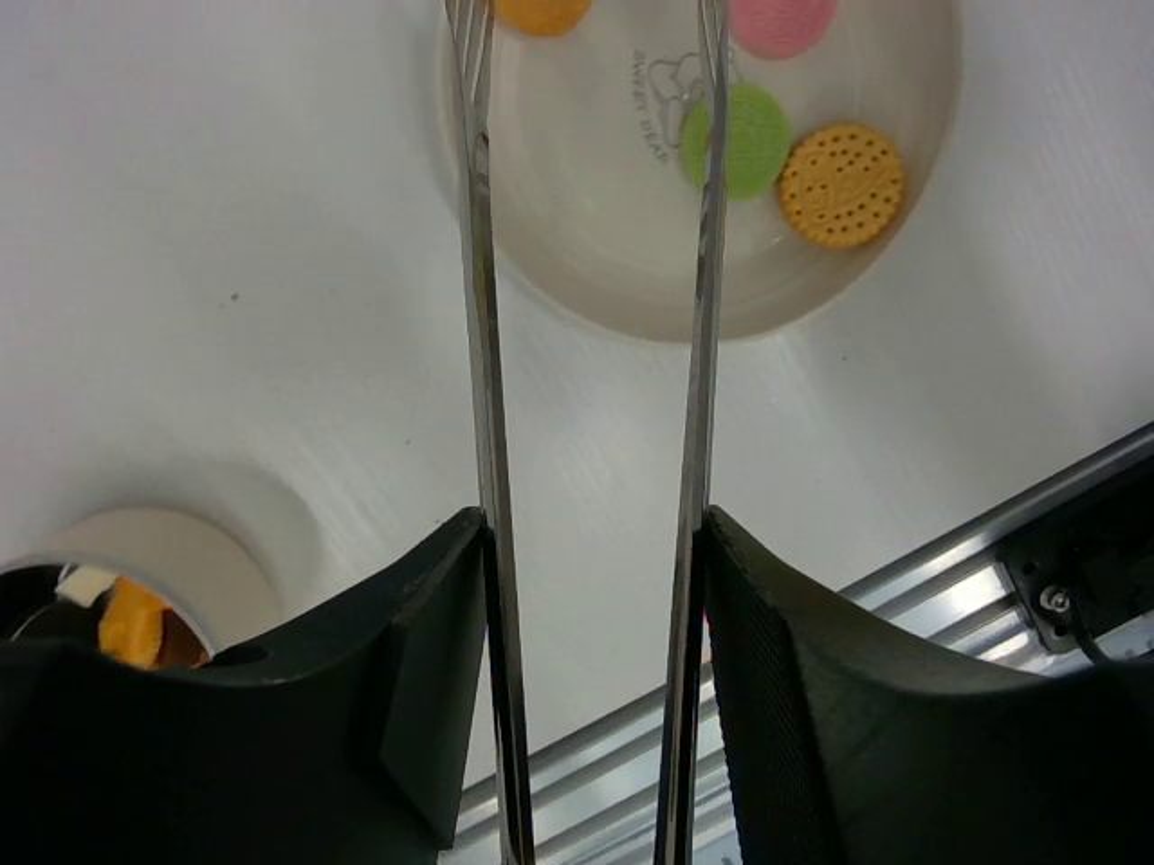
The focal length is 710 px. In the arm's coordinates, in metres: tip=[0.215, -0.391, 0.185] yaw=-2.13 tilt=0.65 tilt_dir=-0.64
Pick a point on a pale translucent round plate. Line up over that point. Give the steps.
Pale translucent round plate: at (595, 199)
Going straight down, the gripper lands at: (572, 390)
Gap right in the picture ≈ 0.010 m
Gap up in the picture ≈ 0.082 m
Picture right, in the arm's axes = (cos(yaw), sin(yaw)) = (cos(-2.13), sin(-2.13)) = (-0.531, -0.848)
Picture up, in the arm's axes = (-sin(yaw), cos(yaw)) = (0.848, -0.531)
Move = gap right · picture right + gap up · picture up = 0.010 · (-0.531, -0.848) + 0.082 · (0.848, -0.531) = (0.064, -0.052) m
New position = tip + move = (0.215, -0.391) + (0.064, -0.052) = (0.279, -0.443) m
Length of the move = √(0.064² + (-0.052)²) = 0.082 m
Lined up to begin with (within 0.02 m)? 0.082 ≥ 0.02, so no
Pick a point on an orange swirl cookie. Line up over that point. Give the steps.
Orange swirl cookie: at (842, 179)
Going straight down, the gripper lands at: (572, 390)
Gap right in the picture ≈ 0.107 m
Gap up in the picture ≈ 0.087 m
Picture right, in the arm's axes = (cos(yaw), sin(yaw)) = (cos(-2.13), sin(-2.13)) = (-0.531, -0.848)
Picture up, in the arm's axes = (-sin(yaw), cos(yaw)) = (0.848, -0.531)
Move = gap right · picture right + gap up · picture up = 0.107 · (-0.531, -0.848) + 0.087 · (0.848, -0.531) = (0.017, -0.137) m
New position = tip + move = (0.215, -0.391) + (0.017, -0.137) = (0.232, -0.528) m
Length of the move = √(0.017² + (-0.137)²) = 0.138 m
Lined up to begin with (within 0.02 m)? 0.138 ≥ 0.02, so no
